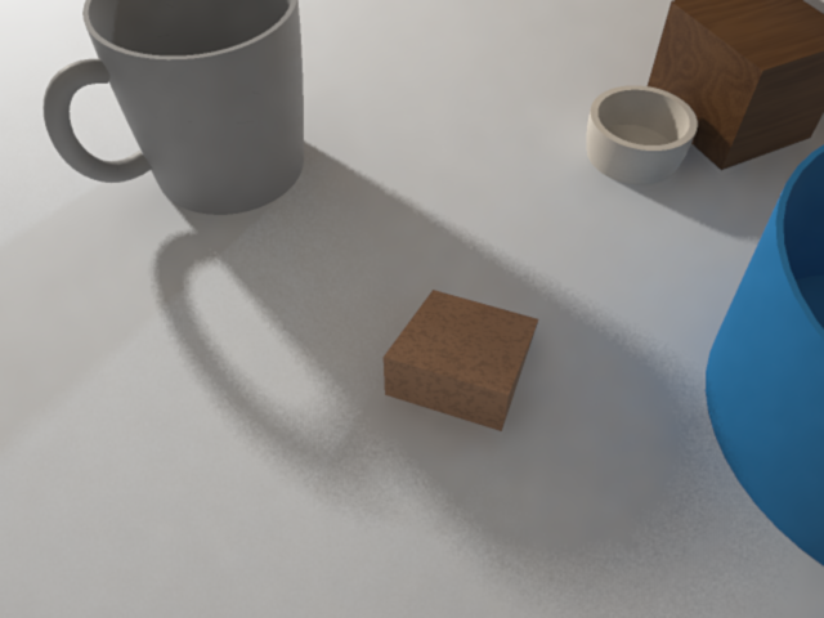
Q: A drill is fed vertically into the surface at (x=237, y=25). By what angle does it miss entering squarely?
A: 86°
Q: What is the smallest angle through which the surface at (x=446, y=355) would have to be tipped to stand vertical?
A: 66°
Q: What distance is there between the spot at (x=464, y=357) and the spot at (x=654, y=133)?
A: 7.3 inches
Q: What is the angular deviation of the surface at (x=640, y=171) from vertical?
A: 7°
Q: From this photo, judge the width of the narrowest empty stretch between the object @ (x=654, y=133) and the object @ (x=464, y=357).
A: 3.8 inches
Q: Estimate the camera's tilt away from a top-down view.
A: 39°
